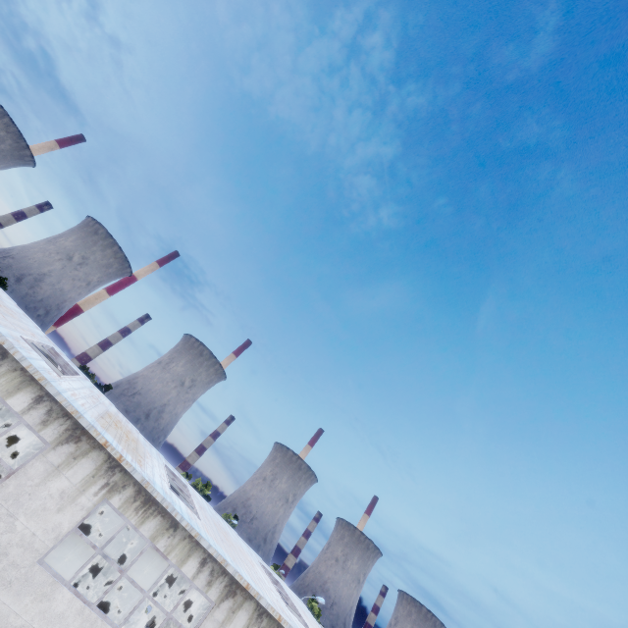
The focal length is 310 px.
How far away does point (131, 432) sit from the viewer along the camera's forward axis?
15820mm

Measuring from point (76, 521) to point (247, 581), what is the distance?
20.9ft

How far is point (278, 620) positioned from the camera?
39.0ft

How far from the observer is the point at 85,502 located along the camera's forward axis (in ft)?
33.0

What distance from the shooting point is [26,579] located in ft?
29.5

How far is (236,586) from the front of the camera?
11.8m

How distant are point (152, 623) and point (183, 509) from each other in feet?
64.1

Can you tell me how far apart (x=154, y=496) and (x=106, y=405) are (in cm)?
701

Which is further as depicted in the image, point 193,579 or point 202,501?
point 202,501

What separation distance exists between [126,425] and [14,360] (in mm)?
7318

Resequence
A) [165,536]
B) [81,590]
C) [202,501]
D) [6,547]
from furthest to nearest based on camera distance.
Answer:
[81,590] → [202,501] → [165,536] → [6,547]

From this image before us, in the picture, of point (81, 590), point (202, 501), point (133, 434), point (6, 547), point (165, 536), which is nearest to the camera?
point (6, 547)

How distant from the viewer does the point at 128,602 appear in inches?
870

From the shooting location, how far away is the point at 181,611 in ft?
77.4

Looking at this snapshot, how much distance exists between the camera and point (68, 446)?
399 inches

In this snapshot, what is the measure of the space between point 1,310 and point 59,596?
33.0 feet

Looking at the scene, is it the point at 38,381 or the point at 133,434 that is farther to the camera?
the point at 133,434

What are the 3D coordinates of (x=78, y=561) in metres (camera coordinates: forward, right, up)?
(21.23, -15.96, -16.76)

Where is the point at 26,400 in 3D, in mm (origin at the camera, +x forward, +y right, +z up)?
(9859, -9043, -2727)

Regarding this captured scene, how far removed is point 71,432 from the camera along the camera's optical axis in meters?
10.3

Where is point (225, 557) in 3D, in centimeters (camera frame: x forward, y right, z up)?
(1159, -328, -900)

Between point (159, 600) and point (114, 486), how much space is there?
20.3 meters

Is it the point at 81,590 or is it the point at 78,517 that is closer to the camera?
the point at 78,517
